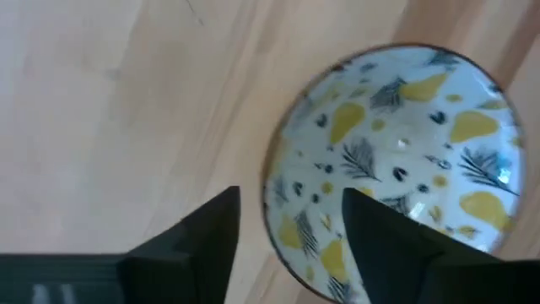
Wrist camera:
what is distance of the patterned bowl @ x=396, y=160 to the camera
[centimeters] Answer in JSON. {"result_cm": 16.9}
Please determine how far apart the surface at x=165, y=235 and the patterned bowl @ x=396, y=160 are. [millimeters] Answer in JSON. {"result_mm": 147}
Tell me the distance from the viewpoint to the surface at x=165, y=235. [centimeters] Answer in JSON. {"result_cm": 6.5}
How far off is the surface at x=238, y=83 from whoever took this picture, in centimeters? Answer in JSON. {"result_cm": 16.2}
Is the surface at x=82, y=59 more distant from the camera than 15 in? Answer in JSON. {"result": false}
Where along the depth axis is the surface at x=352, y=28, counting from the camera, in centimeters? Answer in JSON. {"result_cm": 16.2}
